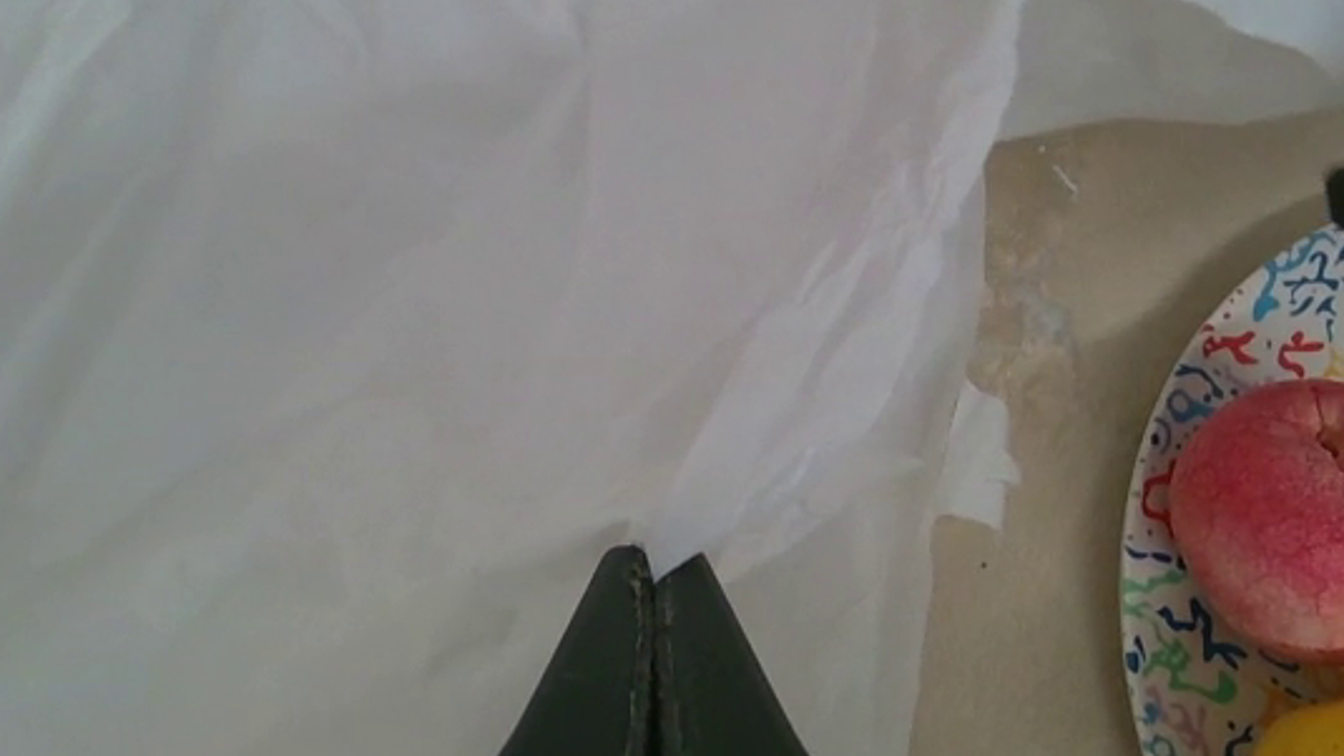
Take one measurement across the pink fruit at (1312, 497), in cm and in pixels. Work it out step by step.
Real span ≈ 6.1 cm
Opposite edges: (1312, 380), (1312, 659)
Span in the image = 659 − 380 = 279 px
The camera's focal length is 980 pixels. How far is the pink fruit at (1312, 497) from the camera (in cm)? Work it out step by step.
Distance from the camera = focal length × real span ÷ span in the image = 980 × 6.1 ÷ 279 = 21.4 cm
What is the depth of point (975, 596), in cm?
25.1
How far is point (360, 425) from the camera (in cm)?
25.6
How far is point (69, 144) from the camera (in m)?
0.27
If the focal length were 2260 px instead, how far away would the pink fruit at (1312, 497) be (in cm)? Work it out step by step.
Distance from the camera = focal length × real span ÷ span in the image = 2260 × 6.1 ÷ 279 = 49.4 cm
